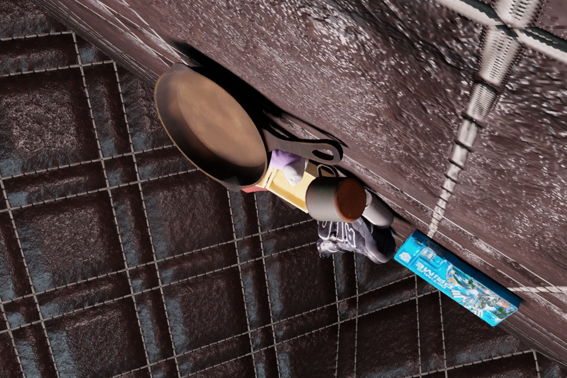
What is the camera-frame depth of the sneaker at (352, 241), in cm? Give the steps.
Edges: (318, 233), (395, 243)
True size across the line of sight ≈ 17.0 cm
Size in the image = √((395 − 318)² + (243 − 233)²) = 78 px
Focal length ≈ 510 px
Depth = focal length × true size ÷ size in the image = 510 × 17.0 ÷ 78 = 111.2 cm
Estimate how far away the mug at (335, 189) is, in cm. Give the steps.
Edges: (305, 194), (366, 194)
True size across the line of sight ≈ 11.1 cm
Size in the image = 366 − 305 = 61 px
Depth = focal length × true size ÷ size in the image = 510 × 11.1 ÷ 61 = 92.8 cm
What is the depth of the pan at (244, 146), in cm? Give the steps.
Edges: (163, 73), (338, 163)
True size across the line of sight ≈ 30.4 cm
Size in the image = √((338 − 163)² + (163 − 73)²) = 197 px
Depth = focal length × true size ÷ size in the image = 510 × 30.4 ÷ 197 = 78.7 cm
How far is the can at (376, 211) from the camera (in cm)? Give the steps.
Edges: (365, 191), (394, 215)
True size across the line of sight ≈ 7.3 cm
Size in the image = √((394 − 365)² + (215 − 191)²) = 38 px
Depth = focal length × true size ÷ size in the image = 510 × 7.3 ÷ 38 = 98.0 cm
